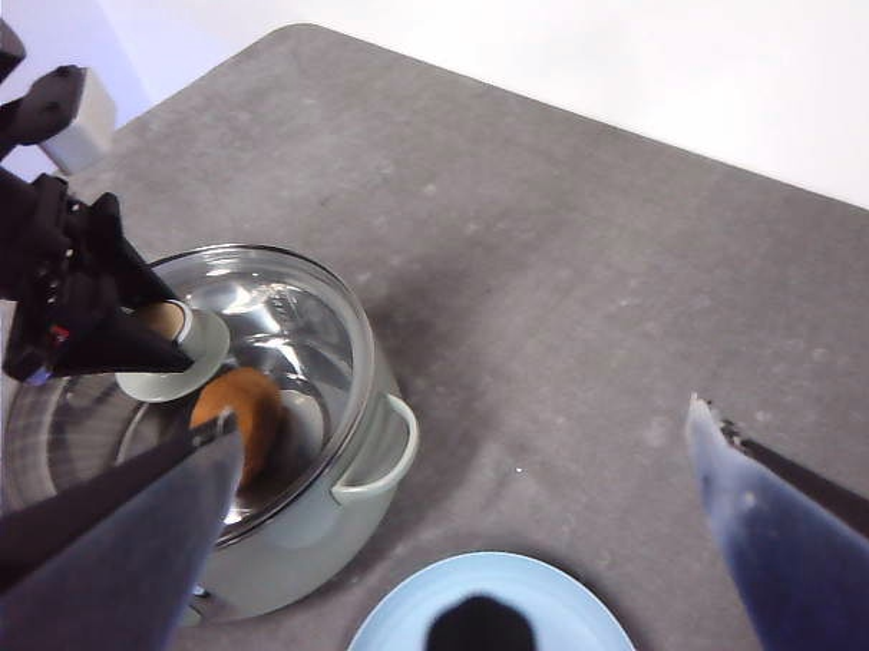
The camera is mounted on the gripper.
Please say if the lid @ (287, 336) is on the left or right of the tool.
left
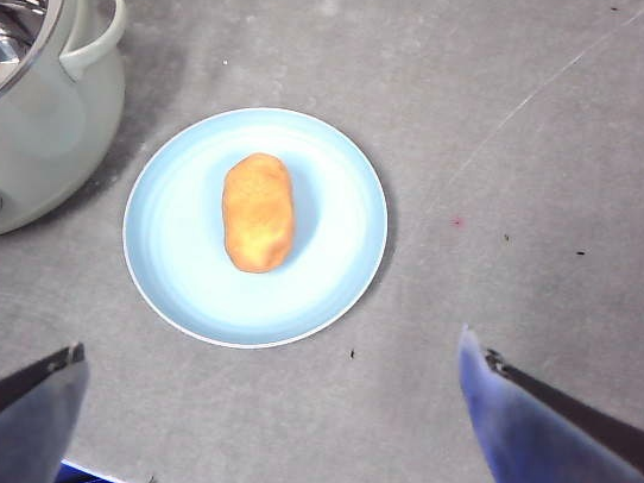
Please say if the potato is on the left or right of the tool.
left
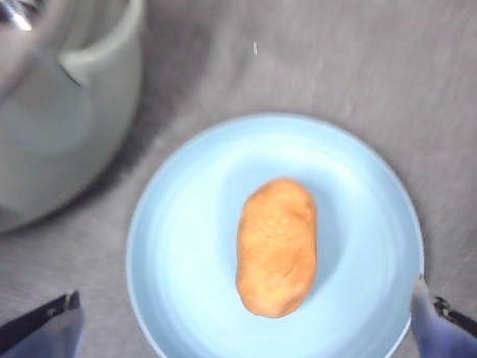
Please say if the plate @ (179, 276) is on the left or right of the tool.
left
